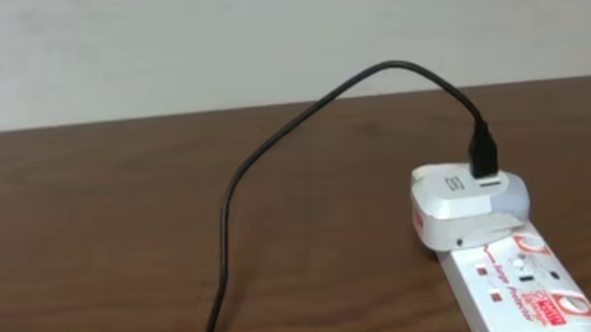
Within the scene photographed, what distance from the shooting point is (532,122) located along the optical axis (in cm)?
53.1

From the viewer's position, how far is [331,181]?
47.0 cm

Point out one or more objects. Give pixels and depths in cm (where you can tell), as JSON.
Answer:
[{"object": "strip", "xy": [527, 308], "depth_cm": 29.0}, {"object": "cable", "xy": [226, 223]}]

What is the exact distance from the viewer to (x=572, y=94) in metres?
0.58

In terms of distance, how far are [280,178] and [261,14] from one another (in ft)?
0.59

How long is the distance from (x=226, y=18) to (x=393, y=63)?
0.571 ft

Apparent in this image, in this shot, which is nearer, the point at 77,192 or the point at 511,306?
the point at 511,306

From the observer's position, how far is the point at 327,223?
42.0 centimetres

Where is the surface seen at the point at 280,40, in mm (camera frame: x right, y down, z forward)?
(-14, -126, 579)

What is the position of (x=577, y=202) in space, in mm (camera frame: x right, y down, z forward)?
(215, 28, 414)

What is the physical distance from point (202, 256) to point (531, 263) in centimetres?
21.7

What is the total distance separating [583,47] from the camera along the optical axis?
23.51 inches

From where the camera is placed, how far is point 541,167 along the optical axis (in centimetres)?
46.0

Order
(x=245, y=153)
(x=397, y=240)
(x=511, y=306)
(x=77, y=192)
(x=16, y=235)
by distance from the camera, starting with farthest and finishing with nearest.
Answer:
(x=245, y=153), (x=77, y=192), (x=16, y=235), (x=397, y=240), (x=511, y=306)

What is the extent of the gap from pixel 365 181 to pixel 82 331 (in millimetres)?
239

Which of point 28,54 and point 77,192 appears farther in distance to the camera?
point 28,54

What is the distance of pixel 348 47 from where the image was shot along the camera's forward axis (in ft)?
1.92

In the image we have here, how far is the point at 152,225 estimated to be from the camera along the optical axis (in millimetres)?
438
